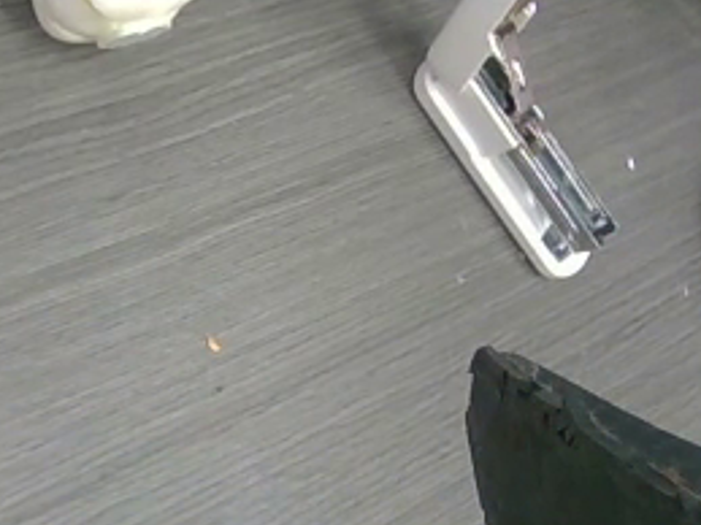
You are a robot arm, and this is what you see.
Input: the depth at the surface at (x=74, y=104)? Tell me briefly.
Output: The surface at (x=74, y=104) sits about 35.1 centimetres away.
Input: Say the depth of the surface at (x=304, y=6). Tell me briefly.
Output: I'd estimate 41.0 centimetres.
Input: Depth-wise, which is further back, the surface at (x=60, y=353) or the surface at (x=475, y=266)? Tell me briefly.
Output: I think the surface at (x=475, y=266).
